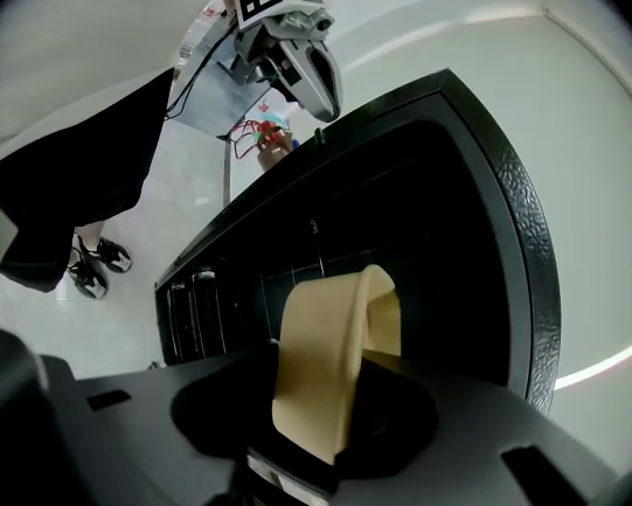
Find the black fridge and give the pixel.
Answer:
(426,215)

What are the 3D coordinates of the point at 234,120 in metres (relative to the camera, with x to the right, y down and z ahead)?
(-0.575, -0.964, 1.047)

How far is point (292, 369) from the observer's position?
0.08 m

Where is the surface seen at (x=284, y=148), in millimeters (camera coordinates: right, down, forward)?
(-154, -524, 815)

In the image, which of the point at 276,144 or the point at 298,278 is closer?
the point at 298,278

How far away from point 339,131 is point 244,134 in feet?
3.74

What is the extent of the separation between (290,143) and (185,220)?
704mm

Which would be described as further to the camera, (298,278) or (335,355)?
(298,278)

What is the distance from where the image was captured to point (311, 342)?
0.08 m

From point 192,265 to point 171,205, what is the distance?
0.76 metres

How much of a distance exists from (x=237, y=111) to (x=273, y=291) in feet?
4.15

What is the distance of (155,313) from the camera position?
0.61 meters

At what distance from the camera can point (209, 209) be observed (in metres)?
0.97

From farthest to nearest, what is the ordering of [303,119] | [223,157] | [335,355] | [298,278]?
[223,157] → [303,119] → [298,278] → [335,355]

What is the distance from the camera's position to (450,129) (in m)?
0.09

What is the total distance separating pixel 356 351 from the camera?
0.228 feet

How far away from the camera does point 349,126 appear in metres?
0.12

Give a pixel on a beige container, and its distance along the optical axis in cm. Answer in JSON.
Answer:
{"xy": [330, 347], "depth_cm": 7.6}

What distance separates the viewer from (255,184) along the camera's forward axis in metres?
0.18
